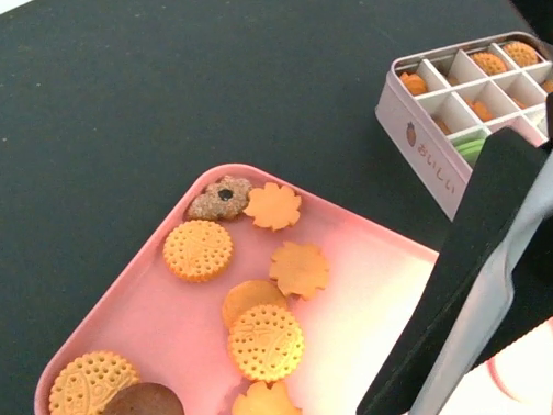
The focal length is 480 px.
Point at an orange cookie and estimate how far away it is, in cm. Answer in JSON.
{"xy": [196, 246], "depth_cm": 33.3}
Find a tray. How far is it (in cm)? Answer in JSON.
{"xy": [151, 322], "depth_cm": 30.8}
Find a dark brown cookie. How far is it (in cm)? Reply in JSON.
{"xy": [145, 402], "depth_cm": 25.8}
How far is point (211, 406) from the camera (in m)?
0.28
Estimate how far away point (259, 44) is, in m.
0.49
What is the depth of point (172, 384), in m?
0.29
